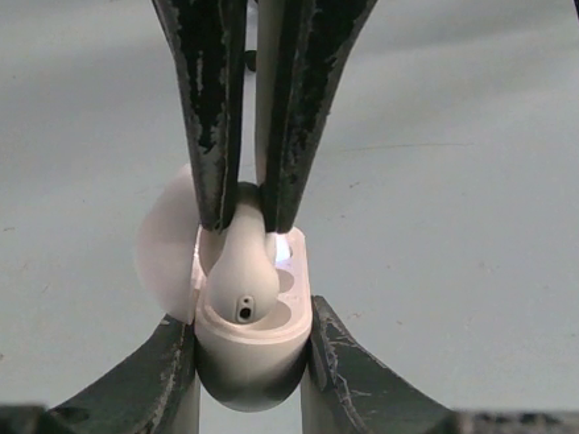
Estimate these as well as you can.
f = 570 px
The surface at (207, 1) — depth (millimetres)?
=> 66 mm
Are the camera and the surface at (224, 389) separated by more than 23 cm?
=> no
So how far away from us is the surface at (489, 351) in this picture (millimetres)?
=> 372 mm
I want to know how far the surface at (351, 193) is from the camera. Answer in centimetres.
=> 42.8 cm
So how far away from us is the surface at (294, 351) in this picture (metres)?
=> 0.111 m
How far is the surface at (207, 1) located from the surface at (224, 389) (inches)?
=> 3.0 in
